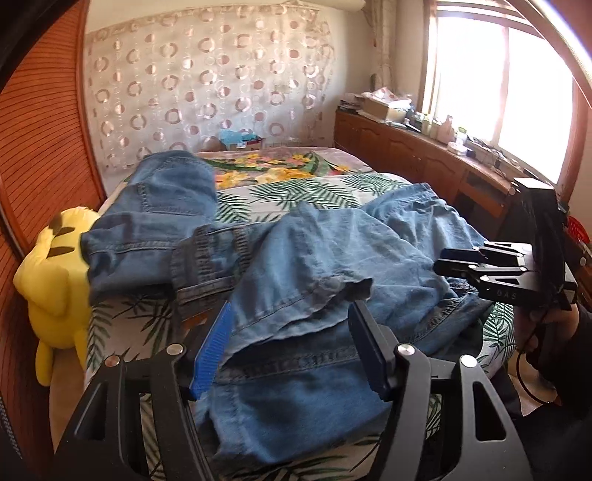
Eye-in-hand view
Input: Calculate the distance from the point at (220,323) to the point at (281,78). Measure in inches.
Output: approximately 82.0 inches
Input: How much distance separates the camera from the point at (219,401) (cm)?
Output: approximately 12.1 centimetres
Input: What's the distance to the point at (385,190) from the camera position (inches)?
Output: approximately 18.1 inches
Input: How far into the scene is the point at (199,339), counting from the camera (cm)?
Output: approximately 7.9 centimetres
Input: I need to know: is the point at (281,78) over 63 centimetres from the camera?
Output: yes
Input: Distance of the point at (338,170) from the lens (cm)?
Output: approximately 119.7 centimetres
